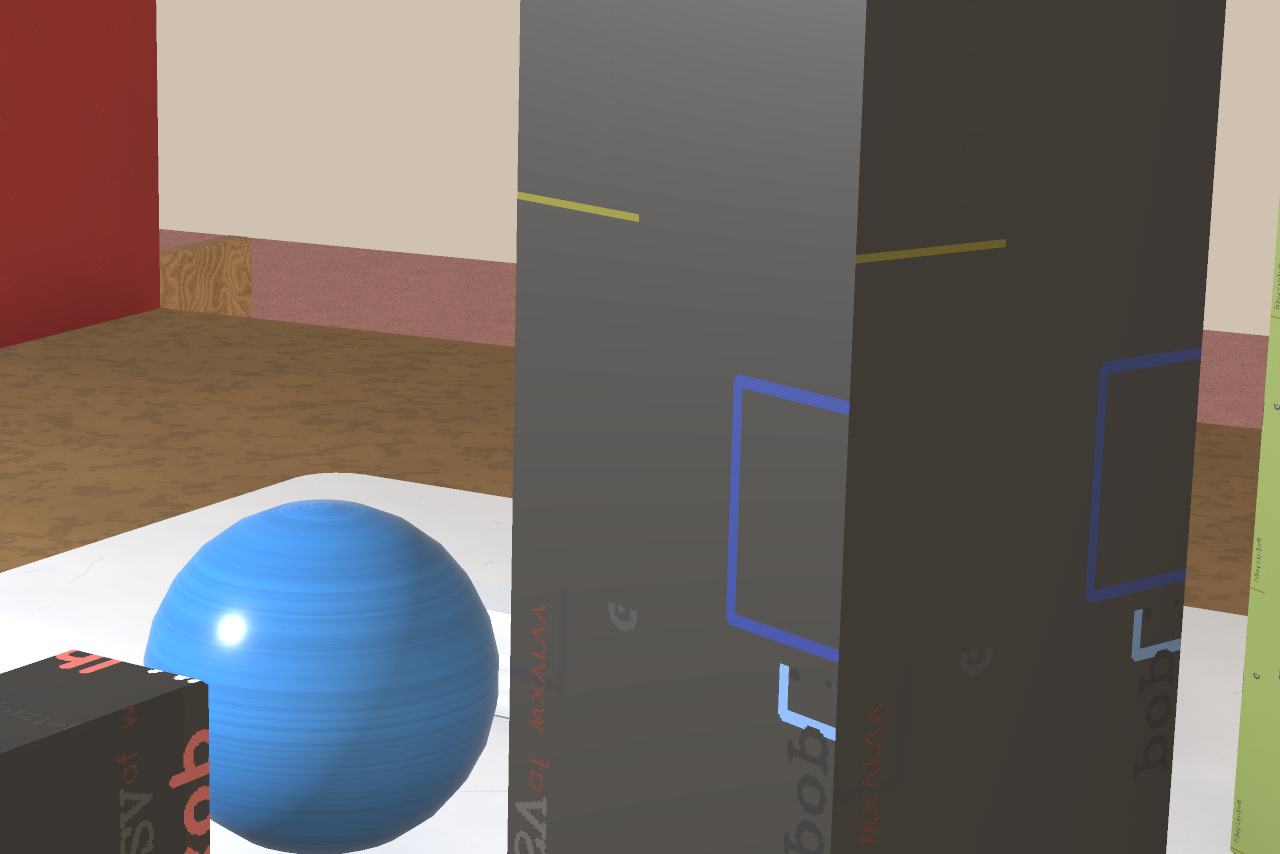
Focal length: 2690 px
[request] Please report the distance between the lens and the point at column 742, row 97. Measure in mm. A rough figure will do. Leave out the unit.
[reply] 337
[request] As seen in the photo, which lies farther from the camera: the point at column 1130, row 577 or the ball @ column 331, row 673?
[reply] ball @ column 331, row 673
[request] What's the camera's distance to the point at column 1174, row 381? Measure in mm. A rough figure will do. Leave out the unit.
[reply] 368
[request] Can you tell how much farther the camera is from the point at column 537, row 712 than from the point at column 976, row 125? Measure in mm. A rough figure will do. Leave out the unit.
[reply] 52
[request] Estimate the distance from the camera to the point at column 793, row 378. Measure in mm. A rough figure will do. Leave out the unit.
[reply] 336
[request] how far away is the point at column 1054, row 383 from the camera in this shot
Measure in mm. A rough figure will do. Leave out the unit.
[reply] 352
